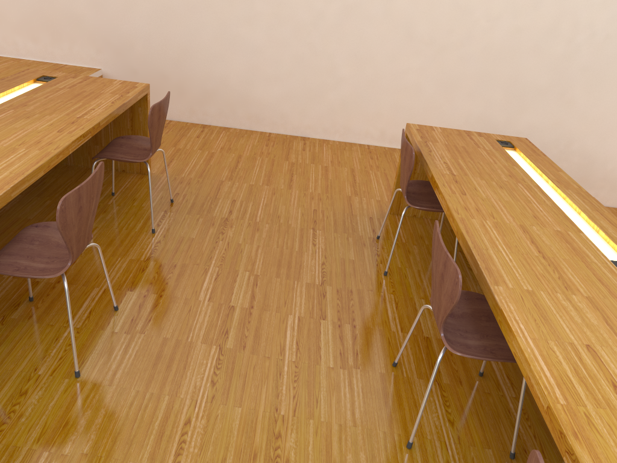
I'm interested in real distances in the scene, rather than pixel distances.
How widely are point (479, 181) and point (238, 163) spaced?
2037 mm

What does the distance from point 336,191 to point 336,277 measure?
44.7 inches

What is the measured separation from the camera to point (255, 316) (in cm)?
237

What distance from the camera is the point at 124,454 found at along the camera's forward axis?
167cm

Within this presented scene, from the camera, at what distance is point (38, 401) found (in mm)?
1814

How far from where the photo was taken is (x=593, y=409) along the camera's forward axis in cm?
123

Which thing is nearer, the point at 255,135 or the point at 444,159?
the point at 444,159

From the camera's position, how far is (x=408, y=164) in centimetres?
261

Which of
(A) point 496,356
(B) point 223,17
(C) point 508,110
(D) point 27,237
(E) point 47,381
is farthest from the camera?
(C) point 508,110

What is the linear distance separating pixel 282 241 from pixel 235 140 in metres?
1.74

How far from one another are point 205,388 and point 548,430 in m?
1.28

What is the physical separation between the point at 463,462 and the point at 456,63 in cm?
354

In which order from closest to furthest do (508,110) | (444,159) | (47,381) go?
(47,381) < (444,159) < (508,110)

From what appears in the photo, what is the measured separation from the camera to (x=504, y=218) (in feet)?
7.06

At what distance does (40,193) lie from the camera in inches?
125

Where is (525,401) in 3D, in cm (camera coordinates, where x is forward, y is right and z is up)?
(210, 85, -67)

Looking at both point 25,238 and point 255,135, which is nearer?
point 25,238

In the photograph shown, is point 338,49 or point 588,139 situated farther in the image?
point 588,139

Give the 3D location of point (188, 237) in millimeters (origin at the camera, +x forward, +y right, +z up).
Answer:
(2933, -657, -31)

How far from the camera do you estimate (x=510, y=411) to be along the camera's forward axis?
2.04 meters

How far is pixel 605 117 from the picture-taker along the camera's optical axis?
4672mm

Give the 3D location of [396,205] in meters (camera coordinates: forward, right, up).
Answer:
(3.50, 0.57, 0.17)

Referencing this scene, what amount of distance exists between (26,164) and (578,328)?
200cm
